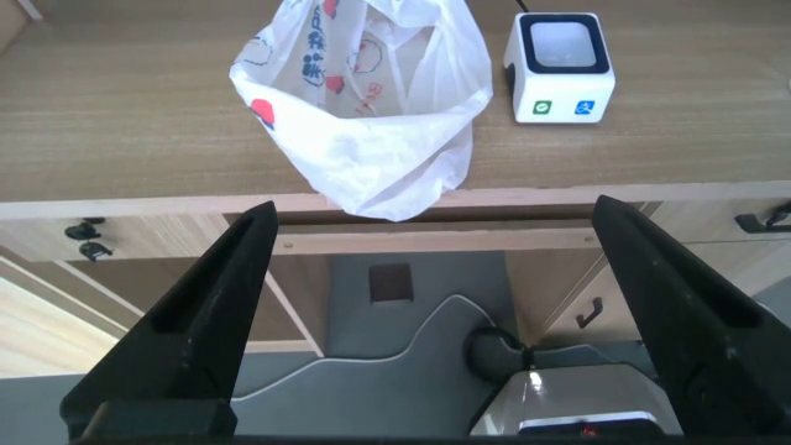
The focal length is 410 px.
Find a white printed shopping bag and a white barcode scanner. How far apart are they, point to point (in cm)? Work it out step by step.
White printed shopping bag: at (365, 105), depth ≈ 47.2 cm
White barcode scanner: at (560, 68), depth ≈ 41.9 cm
Gap across the image ≈ 20.7 cm
Depth gap = 47.2 − 41.9 = 5.3 cm
Distance = √(gap across the image² + depth gap²) = √(20.7² + 5.3²) = 21.4 cm
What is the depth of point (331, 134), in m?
0.34
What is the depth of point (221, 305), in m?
0.09
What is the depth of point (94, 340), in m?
0.83
